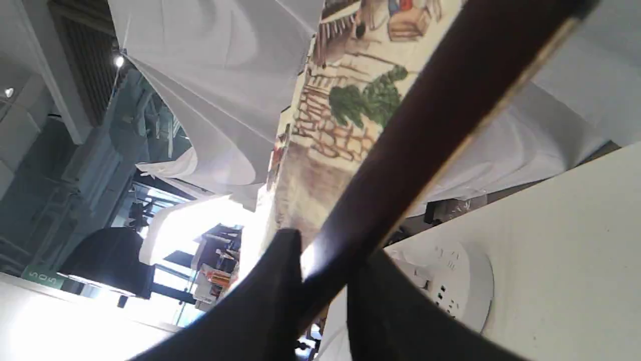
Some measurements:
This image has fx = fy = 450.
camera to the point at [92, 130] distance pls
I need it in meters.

6.06

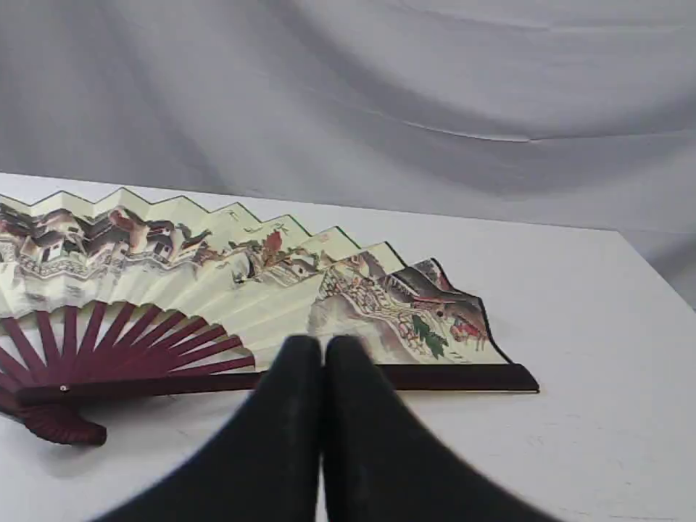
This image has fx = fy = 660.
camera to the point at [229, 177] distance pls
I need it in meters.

1.50

